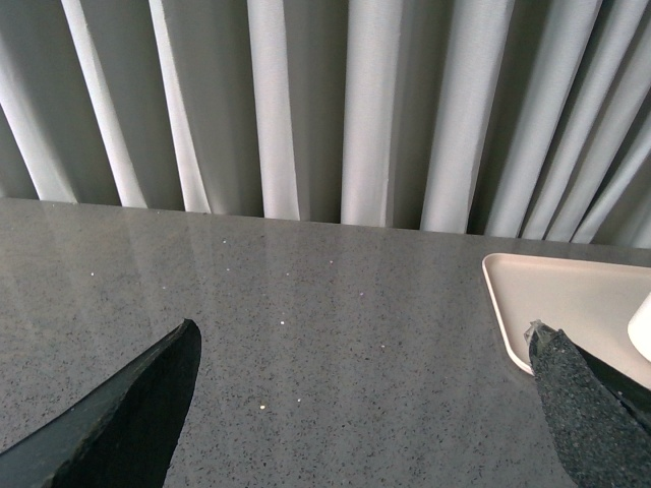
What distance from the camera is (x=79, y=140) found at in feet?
2.247

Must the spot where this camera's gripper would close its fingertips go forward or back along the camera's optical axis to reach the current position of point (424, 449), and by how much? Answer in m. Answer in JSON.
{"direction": "forward", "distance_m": 0.229}

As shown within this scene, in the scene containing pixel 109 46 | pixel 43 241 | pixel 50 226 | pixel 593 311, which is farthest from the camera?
pixel 50 226

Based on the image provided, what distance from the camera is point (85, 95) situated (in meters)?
0.641

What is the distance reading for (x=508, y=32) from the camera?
490 millimetres

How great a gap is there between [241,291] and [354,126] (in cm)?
27.7

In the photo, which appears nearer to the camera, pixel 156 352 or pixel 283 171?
pixel 156 352

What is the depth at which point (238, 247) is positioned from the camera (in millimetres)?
600

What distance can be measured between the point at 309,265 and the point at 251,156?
0.228 m

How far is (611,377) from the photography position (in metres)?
0.077

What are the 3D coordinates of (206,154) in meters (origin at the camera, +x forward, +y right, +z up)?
(0.623, -0.180, 0.148)

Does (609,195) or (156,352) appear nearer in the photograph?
(156,352)

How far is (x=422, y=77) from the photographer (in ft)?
1.814

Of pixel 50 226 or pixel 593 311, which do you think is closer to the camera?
pixel 593 311

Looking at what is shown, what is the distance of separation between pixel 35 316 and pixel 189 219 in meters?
0.270

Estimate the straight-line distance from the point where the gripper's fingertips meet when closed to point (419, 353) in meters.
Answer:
0.344

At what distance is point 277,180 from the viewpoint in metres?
0.638

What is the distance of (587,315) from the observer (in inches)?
18.86

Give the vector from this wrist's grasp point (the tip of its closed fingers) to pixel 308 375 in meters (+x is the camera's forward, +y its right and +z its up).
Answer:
(0.292, -0.024, -0.100)

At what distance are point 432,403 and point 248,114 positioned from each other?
0.481 meters

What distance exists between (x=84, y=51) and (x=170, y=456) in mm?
629

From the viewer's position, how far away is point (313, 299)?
19.56 inches

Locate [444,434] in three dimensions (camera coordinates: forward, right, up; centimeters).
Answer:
(34.3, 10.2, -15.7)

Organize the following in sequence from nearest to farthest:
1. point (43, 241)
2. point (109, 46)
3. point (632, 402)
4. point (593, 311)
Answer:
point (632, 402) < point (593, 311) < point (109, 46) < point (43, 241)

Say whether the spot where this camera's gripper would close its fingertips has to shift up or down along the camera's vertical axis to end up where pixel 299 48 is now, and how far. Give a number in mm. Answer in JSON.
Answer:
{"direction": "up", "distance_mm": 283}

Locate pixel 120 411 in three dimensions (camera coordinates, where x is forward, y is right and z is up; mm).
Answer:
(68, -34, -27)

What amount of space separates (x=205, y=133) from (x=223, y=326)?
0.309 m
